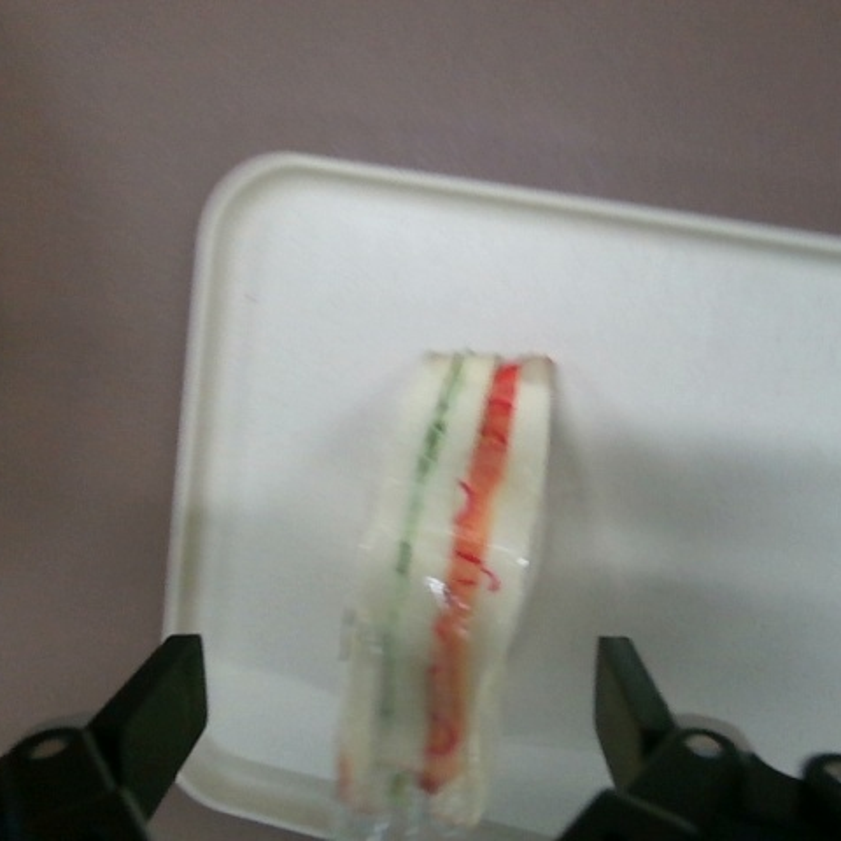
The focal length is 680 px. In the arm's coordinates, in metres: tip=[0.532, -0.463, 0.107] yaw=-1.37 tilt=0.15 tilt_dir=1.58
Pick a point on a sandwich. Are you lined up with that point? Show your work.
Sandwich: at (449, 579)
Spot straight below the gripper: (430, 597)
Error right in the picture ≈ 0.005 m
Error up in the picture ≈ 0.006 m
Picture right, in the arm's axes = (cos(yaw), sin(yaw)) = (cos(-1.37), sin(-1.37)) = (0.199, -0.980)
Picture up, in the arm's axes = (-sin(yaw), cos(yaw)) = (0.980, 0.199)
Move = error right · picture right + error up · picture up = 0.005 · (0.199, -0.980) + 0.006 · (0.980, 0.199) = (0.007, -0.004) m
New position = tip + move = (0.532, -0.463) + (0.007, -0.004) = (0.539, -0.467) m
Length of the move = √(0.007² + (-0.004)²) = 0.008 m
Lined up (within 0.02 m)? 0.008 < 0.02, so yes
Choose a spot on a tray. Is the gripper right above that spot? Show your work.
Tray: at (733, 440)
Spot straight below the gripper: (430, 597)
Error right in the picture ≈ 0.097 m
Error up in the picture ≈ 0.036 m
Picture right, in the arm's axes = (cos(yaw), sin(yaw)) = (cos(-1.37), sin(-1.37)) = (0.199, -0.980)
Picture up, in the arm's axes = (-sin(yaw), cos(yaw)) = (0.980, 0.199)
Move = error right · picture right + error up · picture up = 0.097 · (0.199, -0.980) + 0.036 · (0.980, 0.199) = (0.055, -0.088) m
New position = tip + move = (0.532, -0.463) + (0.055, -0.088) = (0.587, -0.551) m
Length of the move = √(0.055² + (-0.088)²) = 0.104 m
Lined up (within 0.02 m)? 0.104 ≥ 0.02, so no
